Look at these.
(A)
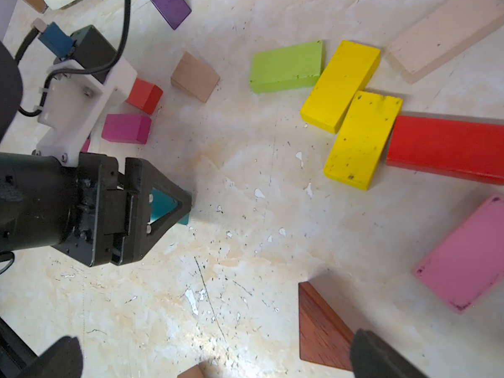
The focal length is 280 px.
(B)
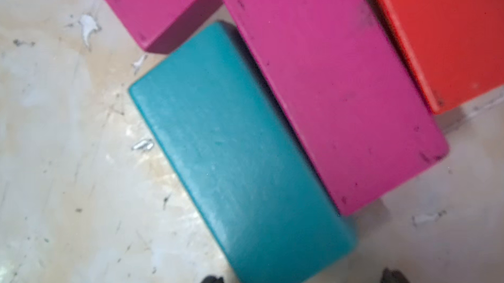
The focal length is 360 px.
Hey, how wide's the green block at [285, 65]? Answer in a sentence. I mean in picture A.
That'd be about 34mm.
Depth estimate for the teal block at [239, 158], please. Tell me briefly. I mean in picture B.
86mm.
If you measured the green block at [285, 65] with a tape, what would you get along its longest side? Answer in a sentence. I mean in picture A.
I make the green block at [285, 65] about 60mm.
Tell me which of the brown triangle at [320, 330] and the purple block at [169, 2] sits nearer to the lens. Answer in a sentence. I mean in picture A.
The brown triangle is nearer the lens.
